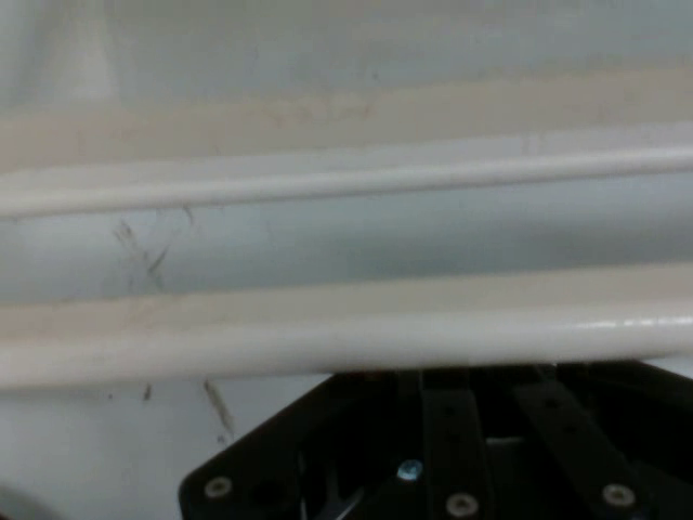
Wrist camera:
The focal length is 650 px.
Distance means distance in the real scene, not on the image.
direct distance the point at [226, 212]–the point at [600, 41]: 7.0 in
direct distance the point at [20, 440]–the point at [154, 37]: 7.4 in
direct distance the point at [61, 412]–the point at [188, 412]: 2.0 in
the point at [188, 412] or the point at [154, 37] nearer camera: the point at [188, 412]
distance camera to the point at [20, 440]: 9.7 in
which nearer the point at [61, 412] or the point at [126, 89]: the point at [61, 412]
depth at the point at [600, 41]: 11.4 in
